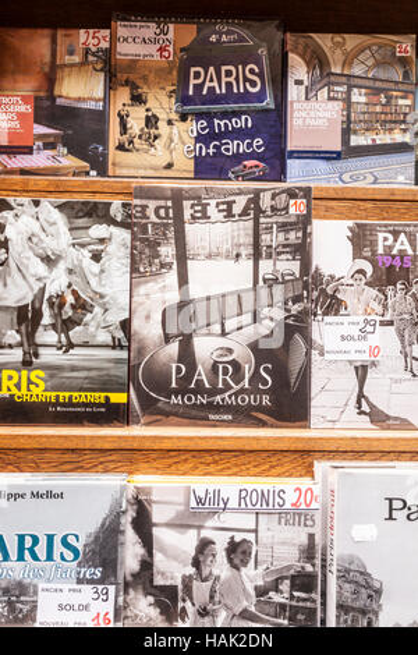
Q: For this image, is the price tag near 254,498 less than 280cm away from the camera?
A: Yep
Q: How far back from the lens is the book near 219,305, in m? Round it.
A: Roughly 1.16m.
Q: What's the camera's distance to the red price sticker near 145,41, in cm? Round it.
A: The red price sticker near 145,41 sits about 122cm away.
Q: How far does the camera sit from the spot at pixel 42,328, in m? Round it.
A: It's roughly 1.16m from the lens.
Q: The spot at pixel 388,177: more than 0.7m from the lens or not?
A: Yep
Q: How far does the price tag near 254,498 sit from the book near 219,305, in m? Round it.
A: It comes to 0.24m.
